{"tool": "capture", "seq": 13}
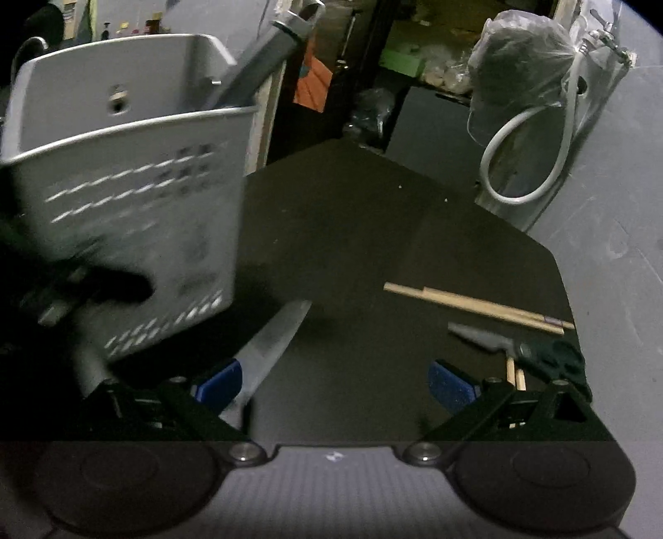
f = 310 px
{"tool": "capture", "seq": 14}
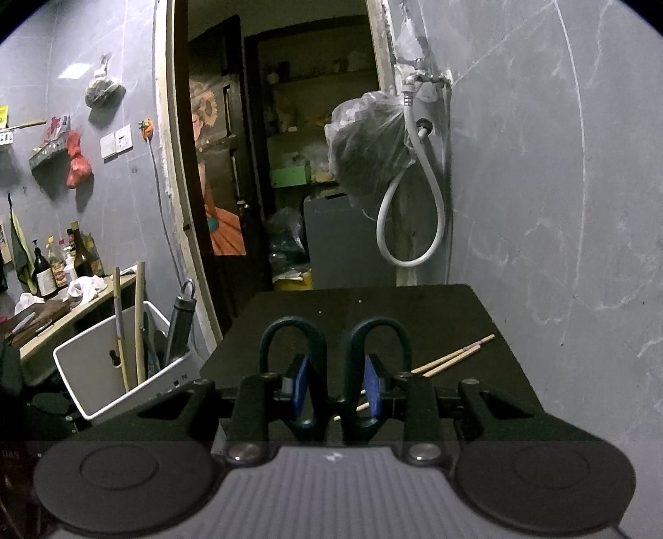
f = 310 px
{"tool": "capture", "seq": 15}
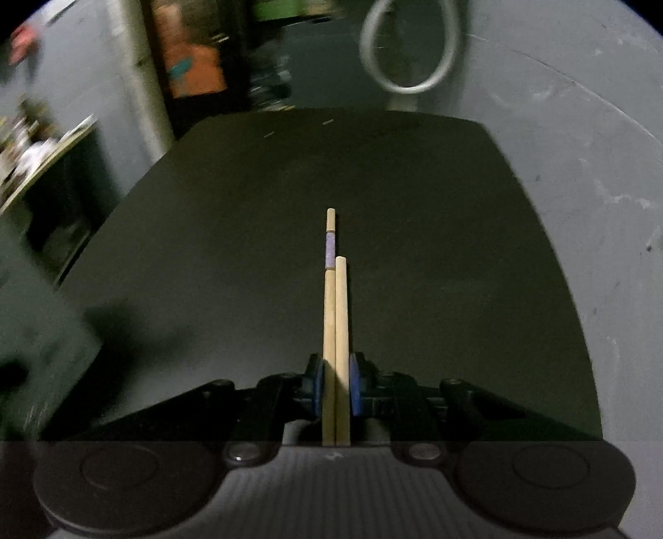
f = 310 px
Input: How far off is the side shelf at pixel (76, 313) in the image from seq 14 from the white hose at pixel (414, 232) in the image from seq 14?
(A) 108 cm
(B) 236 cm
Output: A
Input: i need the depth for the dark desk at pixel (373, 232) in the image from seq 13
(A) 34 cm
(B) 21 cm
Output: A
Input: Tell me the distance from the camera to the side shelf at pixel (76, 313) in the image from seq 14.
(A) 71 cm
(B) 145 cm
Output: A
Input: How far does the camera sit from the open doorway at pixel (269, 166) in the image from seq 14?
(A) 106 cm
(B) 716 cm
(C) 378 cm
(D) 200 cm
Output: D
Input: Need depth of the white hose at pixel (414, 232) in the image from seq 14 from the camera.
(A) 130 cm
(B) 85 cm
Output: B
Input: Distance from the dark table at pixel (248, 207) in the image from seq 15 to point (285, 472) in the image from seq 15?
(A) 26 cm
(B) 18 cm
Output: A
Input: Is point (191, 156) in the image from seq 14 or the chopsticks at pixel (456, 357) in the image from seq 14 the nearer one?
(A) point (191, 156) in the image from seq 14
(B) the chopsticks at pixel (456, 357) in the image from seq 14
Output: B
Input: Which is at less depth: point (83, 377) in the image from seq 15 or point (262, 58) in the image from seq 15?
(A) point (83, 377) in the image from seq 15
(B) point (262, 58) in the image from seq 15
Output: A
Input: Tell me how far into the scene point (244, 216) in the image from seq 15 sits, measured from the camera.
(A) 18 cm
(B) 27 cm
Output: B
